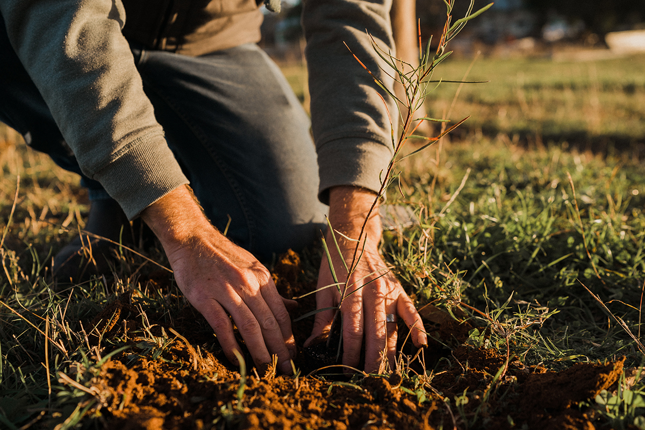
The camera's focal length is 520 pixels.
What is the direct line distance between the ribbed sleeve cuff at 142,174 and point 351,72? Answer in a sentence.
Answer:
A string stretched from the ribbed sleeve cuff at 142,174 to point 351,72 would measure 312 millimetres.
Now find how far point 45,14 is from point 236,277. Answer in a sentence.
Answer:
The estimated distance from point 45,14 to point 236,277 is 395 millimetres.
Where along the depth axis is the ribbed sleeve cuff at 142,174, counting from the camera? Answer in a sentence.
Answer:
The camera sees the ribbed sleeve cuff at 142,174 at a depth of 590 millimetres.
Give the depth of point 351,72 relative to the camera. Answer in a sentence.
Answer:
The camera sees point 351,72 at a depth of 717 millimetres.
Depth-wise, which is further back, point 457,260 or point 45,14? Answer in a sentence.
Answer:
Of the pair point 457,260 and point 45,14, the one farther out is point 457,260.
Quick one: depth of point 236,277? Answer in a sentence.
Answer:
Point 236,277 sits 544 millimetres from the camera.
